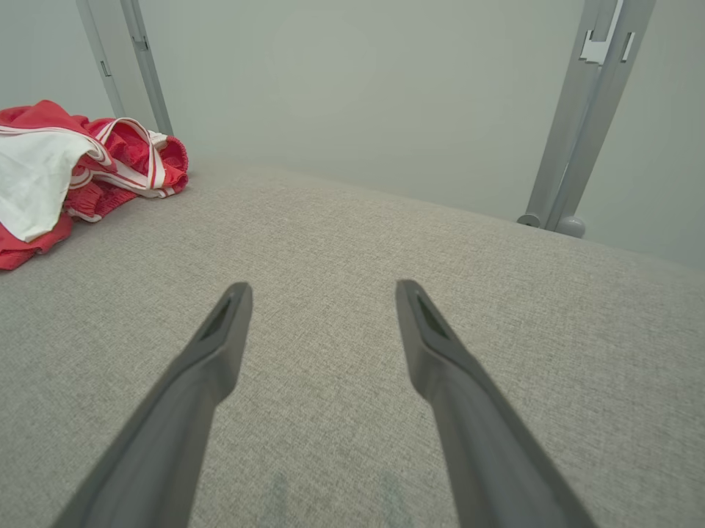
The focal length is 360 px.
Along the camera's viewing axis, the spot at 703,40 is 398 millimetres out.
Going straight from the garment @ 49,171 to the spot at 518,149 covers 567 millimetres.
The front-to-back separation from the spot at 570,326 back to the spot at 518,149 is 308 millimetres.
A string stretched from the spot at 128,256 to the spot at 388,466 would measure 264 millimetres.
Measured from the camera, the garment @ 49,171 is 282 millimetres away.
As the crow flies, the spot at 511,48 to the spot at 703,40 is 190 millimetres.
